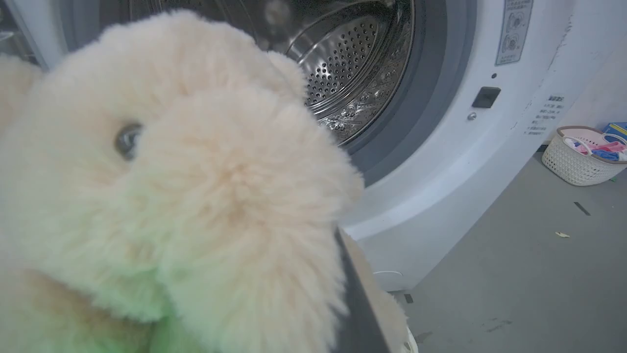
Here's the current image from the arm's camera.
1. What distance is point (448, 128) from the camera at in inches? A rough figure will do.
About 11 inches.
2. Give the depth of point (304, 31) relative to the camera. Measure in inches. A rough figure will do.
About 22 inches.
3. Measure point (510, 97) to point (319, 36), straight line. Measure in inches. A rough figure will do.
About 18 inches.
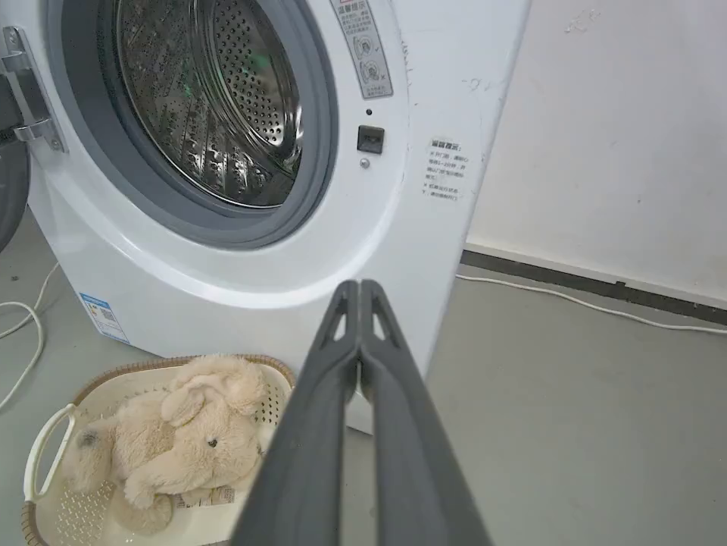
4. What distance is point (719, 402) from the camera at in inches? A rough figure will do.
About 28 inches.
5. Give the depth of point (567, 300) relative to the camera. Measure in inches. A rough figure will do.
About 35 inches.
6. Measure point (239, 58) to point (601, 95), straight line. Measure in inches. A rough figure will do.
About 25 inches.
